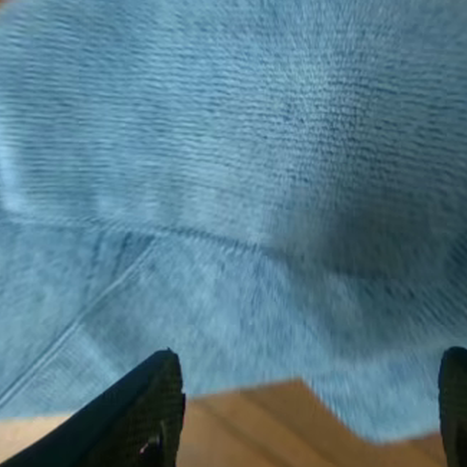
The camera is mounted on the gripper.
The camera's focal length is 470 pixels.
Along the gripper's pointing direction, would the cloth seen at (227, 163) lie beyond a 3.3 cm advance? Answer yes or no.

yes

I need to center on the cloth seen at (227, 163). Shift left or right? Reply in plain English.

Should be left.

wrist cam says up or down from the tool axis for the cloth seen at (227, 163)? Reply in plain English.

Camera frame says up.

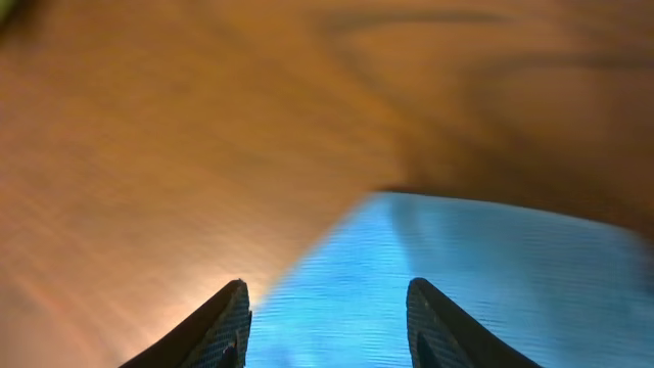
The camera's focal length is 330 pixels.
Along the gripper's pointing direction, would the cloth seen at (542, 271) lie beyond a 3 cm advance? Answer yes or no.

yes

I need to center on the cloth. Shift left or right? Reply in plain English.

Should be right.

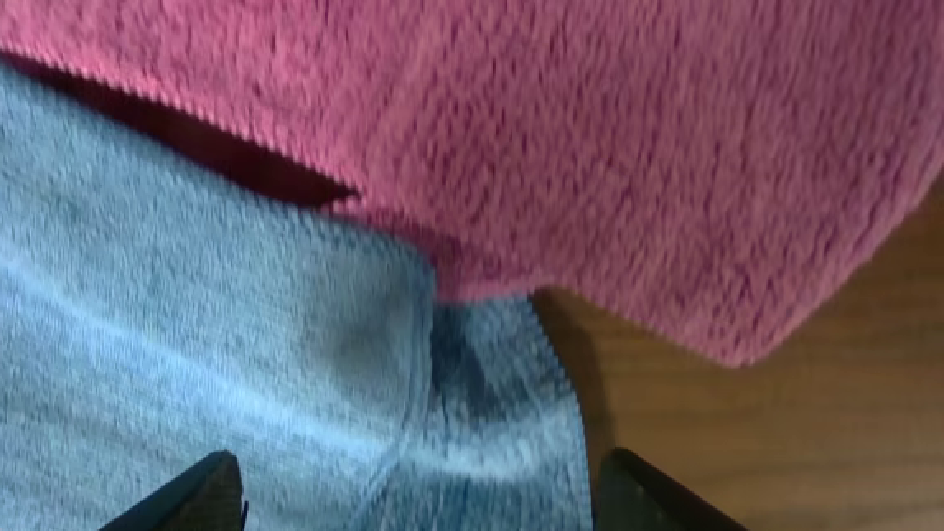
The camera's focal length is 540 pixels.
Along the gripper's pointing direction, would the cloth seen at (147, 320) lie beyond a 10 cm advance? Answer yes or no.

no

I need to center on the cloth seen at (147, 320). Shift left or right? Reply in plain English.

Should be left.

